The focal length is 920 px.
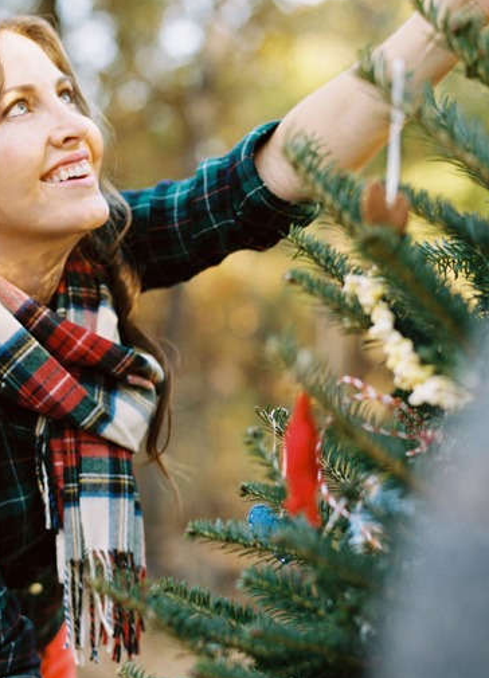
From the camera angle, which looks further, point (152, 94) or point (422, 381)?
point (152, 94)

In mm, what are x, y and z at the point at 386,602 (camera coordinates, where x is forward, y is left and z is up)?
(564, -86, -159)

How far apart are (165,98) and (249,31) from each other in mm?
802

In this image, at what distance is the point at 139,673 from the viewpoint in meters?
0.82

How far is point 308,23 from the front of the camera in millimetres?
7101

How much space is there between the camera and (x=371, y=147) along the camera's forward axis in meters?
1.25

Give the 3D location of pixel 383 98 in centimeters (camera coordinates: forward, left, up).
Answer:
(59, -9, 16)

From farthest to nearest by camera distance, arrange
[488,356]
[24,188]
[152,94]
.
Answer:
1. [152,94]
2. [24,188]
3. [488,356]

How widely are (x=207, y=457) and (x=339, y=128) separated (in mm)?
5646

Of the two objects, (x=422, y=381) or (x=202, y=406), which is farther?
(x=202, y=406)

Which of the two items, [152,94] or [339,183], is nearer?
[339,183]

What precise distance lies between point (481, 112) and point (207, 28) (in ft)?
6.32

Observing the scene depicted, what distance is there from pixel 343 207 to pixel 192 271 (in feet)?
3.04

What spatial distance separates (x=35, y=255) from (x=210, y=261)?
28 centimetres

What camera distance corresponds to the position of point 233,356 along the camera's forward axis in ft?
30.7

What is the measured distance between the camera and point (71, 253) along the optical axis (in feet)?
4.89

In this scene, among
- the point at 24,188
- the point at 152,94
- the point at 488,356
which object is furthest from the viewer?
the point at 152,94

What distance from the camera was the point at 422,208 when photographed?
2.07ft

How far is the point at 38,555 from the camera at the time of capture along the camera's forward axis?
1.41 m

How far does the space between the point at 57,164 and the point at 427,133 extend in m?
0.79

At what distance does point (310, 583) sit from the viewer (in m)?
0.68

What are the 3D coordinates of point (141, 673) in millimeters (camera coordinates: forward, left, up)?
(828, 91, -297)

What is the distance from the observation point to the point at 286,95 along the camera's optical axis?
7.60 meters
